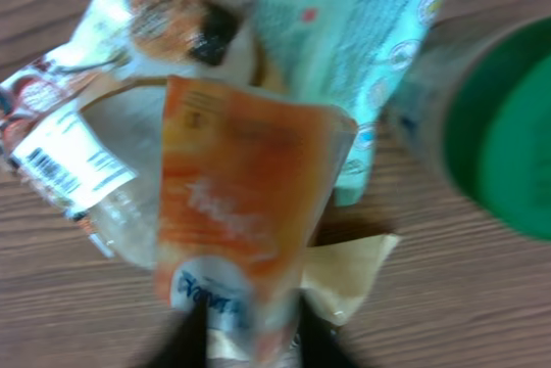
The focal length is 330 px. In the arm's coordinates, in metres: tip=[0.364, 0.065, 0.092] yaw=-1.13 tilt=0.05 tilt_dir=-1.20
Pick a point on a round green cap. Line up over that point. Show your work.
Round green cap: at (520, 122)
Where the gripper would land: (261, 304)
Offset right in the image ≈ 0.070 m
Offset up in the image ≈ 0.050 m
Image right, in the arm's axes = (cos(yaw), sin(yaw)) = (cos(-1.13), sin(-1.13)) = (0.427, -0.904)
Image up, in the arm's axes = (-sin(yaw), cos(yaw)) = (0.904, 0.427)
Move = offset right × image right + offset up × image up = 0.070 × (0.427, -0.904) + 0.050 × (0.904, 0.427) = (0.075, -0.042) m
Goal = tip + move = (0.364, 0.065) + (0.075, -0.042) = (0.439, 0.023) m
Distance to move = √(0.075² + (-0.042)²) = 0.086 m
Lined up before moving (within 0.02 m)? 0.086 ≥ 0.02, so no
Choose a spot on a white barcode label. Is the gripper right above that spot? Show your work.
White barcode label: at (60, 163)
Where the gripper would land: (261, 304)
Offset right in the image ≈ -0.088 m
Offset up in the image ≈ 0.016 m
Image right, in the arm's axes = (cos(yaw), sin(yaw)) = (cos(-1.13), sin(-1.13)) = (0.427, -0.904)
Image up, in the arm's axes = (-sin(yaw), cos(yaw)) = (0.904, 0.427)
Move = offset right × image right + offset up × image up = -0.088 × (0.427, -0.904) + 0.016 × (0.904, 0.427) = (-0.023, 0.086) m
Goal = tip + move = (0.364, 0.065) + (-0.023, 0.086) = (0.341, 0.151) m
Distance to move = √((-0.023)² + 0.086²) = 0.089 m
Lined up (within 0.02 m)? 0.089 ≥ 0.02, so no
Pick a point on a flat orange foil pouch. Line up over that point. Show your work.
Flat orange foil pouch: at (244, 194)
Where the gripper would land: (261, 304)
Offset right in the image ≈ -0.004 m
Offset up in the image ≈ 0.033 m
Image right, in the arm's axes = (cos(yaw), sin(yaw)) = (cos(-1.13), sin(-1.13)) = (0.427, -0.904)
Image up, in the arm's axes = (-sin(yaw), cos(yaw)) = (0.904, 0.427)
Move = offset right × image right + offset up × image up = -0.004 × (0.427, -0.904) + 0.033 × (0.904, 0.427) = (0.028, 0.018) m
Goal = tip + move = (0.364, 0.065) + (0.028, 0.018) = (0.392, 0.083) m
Distance to move = √(0.028² + 0.018²) = 0.033 m
Lined up before moving (within 0.02 m)? 0.033 ≥ 0.02, so no
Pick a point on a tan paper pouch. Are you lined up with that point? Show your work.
Tan paper pouch: at (353, 271)
Where the gripper would land: (261, 304)
Offset right in the image ≈ 0.062 m
Offset up in the image ≈ -0.068 m (as if seen from straight overhead; perspective puts the point's pixel above the landing spot)
Image right, in the arm's axes = (cos(yaw), sin(yaw)) = (cos(-1.13), sin(-1.13)) = (0.427, -0.904)
Image up, in the arm's axes = (-sin(yaw), cos(yaw)) = (0.904, 0.427)
Move = offset right × image right + offset up × image up = 0.062 × (0.427, -0.904) + (-0.068) × (0.904, 0.427) = (-0.035, -0.085) m
Goal = tip + move = (0.364, 0.065) + (-0.035, -0.085) = (0.329, -0.020) m
Distance to move = √((-0.035)² + (-0.085)²) = 0.092 m
Lined up (within 0.02 m)? 0.092 ≥ 0.02, so no
